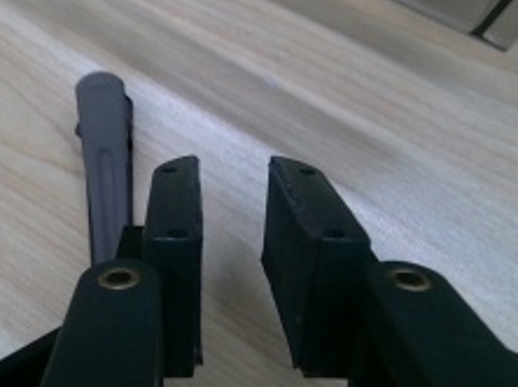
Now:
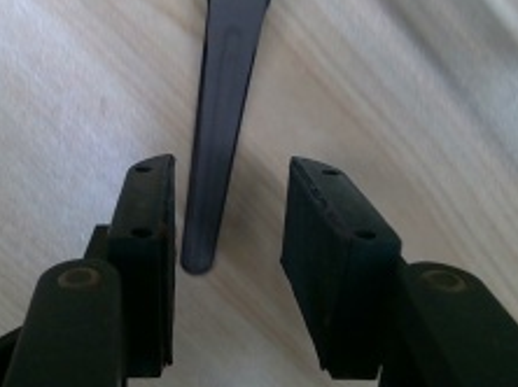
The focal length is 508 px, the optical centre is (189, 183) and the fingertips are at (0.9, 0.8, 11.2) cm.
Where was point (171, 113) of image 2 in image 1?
[67, 244]
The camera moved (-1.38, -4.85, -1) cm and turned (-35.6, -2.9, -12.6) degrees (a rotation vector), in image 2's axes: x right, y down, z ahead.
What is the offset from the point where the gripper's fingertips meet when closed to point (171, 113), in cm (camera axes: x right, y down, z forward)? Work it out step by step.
In image 1: (67, 244)
Lens distortion: small
With the camera's turn undone = (67, 244) rotated by (35.6, 2.9, 12.6) degrees = (106, -123)
Disparity in y = -123 - 113 = -236 px
Pixels from centre = -123 - 183 = -306 px
Depth = (focal length * move down - pixels from centre * move ahead) / disparity = (508 * (-4.85) - (-306) * (-1)) / (-236) = (-2463.8 - 306) / (-236) = -2769.8 / (-236) = 11.7 cm
Right of the camera = (x - centre x) * depth / focal length = (171 - 189) * 11.7 / 508 = -0.4 cm
Down from the camera = (y - centre y) * depth / focal length = (113 - 183) * 11.7 / 508 = -1.6 cm
From the fingertips = (right, down, depth) - fingertips = (-0.4, -1.6, 11.7) - (0.9, 0.8, 11.2) = (-1.3, -2.4, 0.5) cm
Between the fingers? no
